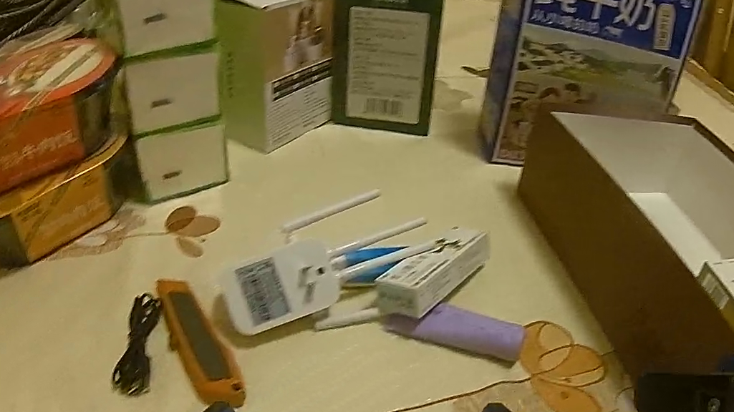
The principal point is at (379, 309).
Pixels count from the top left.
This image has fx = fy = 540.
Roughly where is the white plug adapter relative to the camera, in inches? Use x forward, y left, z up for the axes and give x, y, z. (15.9, 2.3, -0.3)
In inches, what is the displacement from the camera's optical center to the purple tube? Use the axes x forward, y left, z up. (16.2, -3.5, -1.5)
